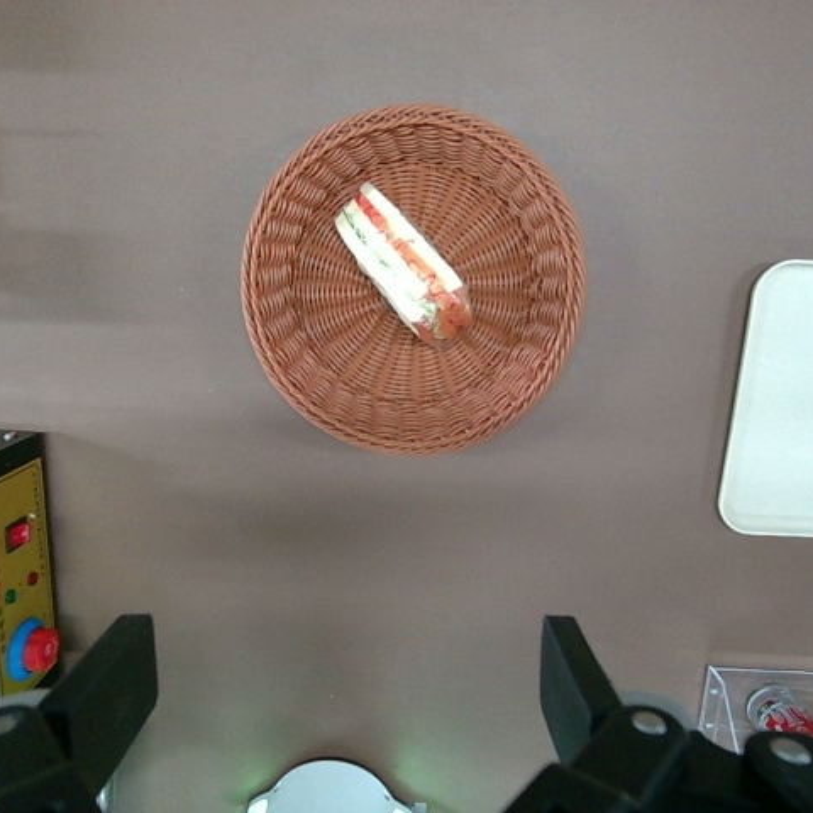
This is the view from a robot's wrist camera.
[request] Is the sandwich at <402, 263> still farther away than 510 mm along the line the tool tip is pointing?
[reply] No
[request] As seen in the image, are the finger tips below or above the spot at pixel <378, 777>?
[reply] Above
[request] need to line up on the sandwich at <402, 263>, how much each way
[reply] Right: 14 mm / up: 111 mm
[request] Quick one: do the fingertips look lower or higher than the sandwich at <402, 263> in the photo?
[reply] Lower
